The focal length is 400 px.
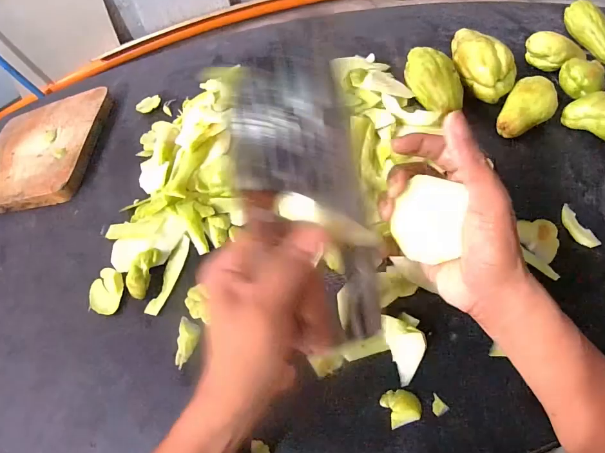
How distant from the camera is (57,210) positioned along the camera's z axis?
520 millimetres

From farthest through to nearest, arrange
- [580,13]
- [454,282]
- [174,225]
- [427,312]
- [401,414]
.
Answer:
[580,13] → [174,225] → [427,312] → [401,414] → [454,282]

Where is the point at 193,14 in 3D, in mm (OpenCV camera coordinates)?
(-494, -928, 1521)

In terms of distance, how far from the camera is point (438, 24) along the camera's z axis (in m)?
0.624

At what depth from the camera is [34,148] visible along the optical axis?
574mm

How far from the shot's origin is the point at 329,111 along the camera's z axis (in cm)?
24.1

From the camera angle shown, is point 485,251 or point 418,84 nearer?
point 485,251

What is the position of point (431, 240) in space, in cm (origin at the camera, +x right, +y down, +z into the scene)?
(9.0, 1.0, 26.8)

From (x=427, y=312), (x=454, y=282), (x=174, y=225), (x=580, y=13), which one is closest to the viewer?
(x=454, y=282)

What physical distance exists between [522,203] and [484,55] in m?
0.193

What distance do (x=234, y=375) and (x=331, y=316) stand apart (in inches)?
2.96

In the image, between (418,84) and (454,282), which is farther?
(418,84)

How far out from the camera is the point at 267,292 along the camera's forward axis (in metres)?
0.229

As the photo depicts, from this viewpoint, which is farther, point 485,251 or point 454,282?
point 454,282

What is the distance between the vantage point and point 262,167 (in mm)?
237

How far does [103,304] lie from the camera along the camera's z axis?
0.409 meters

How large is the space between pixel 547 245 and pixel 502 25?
50.0cm

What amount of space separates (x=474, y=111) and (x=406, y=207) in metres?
0.289

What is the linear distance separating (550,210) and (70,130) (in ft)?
2.323

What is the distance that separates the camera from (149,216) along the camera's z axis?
1.465 feet

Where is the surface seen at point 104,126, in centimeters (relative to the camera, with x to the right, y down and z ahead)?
(-33.8, -16.8, 59.9)

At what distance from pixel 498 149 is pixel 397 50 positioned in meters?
0.249

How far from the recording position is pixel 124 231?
1.409 ft
